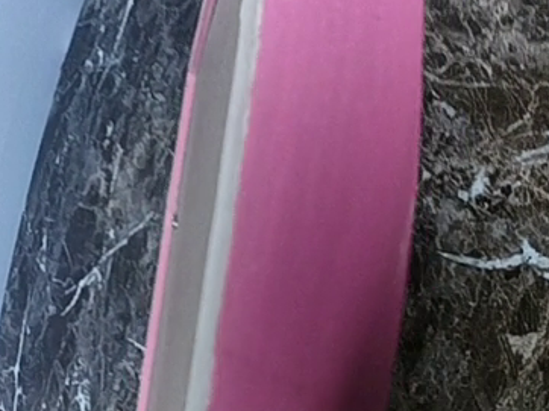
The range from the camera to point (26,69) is 59.7 cm.
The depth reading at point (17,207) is 62.0 cm.
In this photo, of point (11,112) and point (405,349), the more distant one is point (11,112).
